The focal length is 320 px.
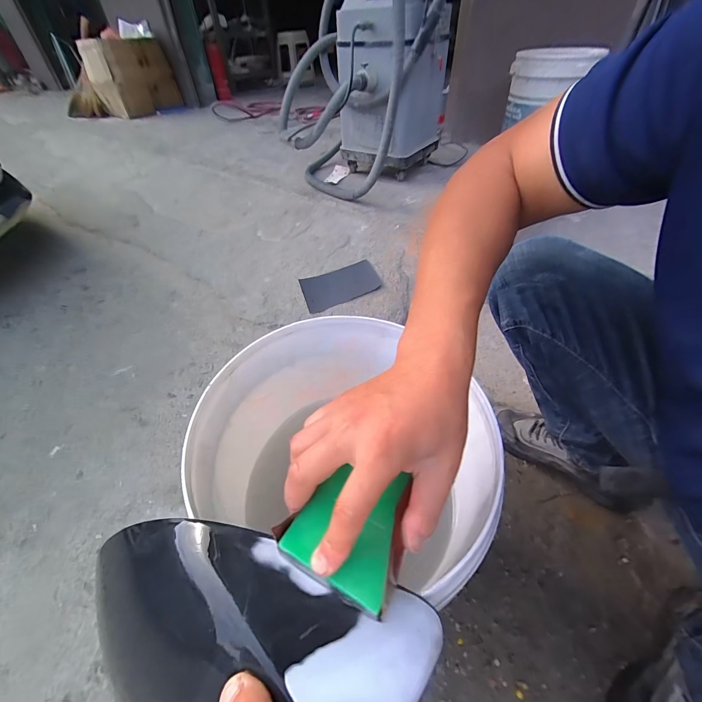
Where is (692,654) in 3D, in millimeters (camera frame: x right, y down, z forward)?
(356, 317, 334)

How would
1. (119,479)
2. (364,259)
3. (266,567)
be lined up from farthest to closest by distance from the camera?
(364,259) > (119,479) > (266,567)

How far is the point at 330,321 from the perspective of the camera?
15.95 inches

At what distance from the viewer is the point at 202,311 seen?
0.99 meters

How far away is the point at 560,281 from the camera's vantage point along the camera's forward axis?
1.236 feet

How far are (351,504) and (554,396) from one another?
1.329 ft

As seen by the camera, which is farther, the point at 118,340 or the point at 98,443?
the point at 118,340

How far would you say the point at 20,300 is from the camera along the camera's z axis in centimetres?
100.7

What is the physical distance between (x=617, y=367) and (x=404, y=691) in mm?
378

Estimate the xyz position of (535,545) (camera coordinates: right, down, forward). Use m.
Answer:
(0.301, 0.317, 0.522)

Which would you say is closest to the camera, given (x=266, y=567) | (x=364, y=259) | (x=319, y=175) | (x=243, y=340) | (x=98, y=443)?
(x=266, y=567)

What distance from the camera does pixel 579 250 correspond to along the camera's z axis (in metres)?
0.39

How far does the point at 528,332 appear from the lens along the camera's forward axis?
0.41m

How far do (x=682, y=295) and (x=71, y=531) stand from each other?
0.85 m

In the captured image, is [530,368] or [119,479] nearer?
[530,368]

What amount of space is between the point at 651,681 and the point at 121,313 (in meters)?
1.33

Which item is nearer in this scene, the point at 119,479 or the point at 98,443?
the point at 119,479

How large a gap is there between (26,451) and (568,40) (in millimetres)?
2312

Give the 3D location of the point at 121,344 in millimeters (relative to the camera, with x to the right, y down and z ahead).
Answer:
(-634, -18, 884)

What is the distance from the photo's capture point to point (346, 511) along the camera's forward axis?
0.597ft

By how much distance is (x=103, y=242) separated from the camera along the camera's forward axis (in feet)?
4.18

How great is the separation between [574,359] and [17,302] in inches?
57.62

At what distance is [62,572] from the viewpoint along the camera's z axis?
0.51 metres
